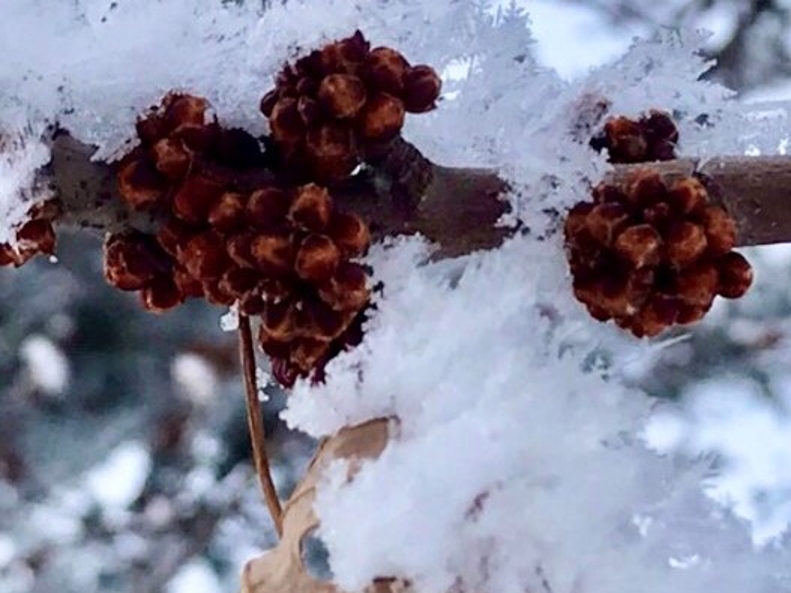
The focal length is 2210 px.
Estimate the distance from the camera to the leaf stem near (257, 424). No need to be exact.
=> About 15cm.
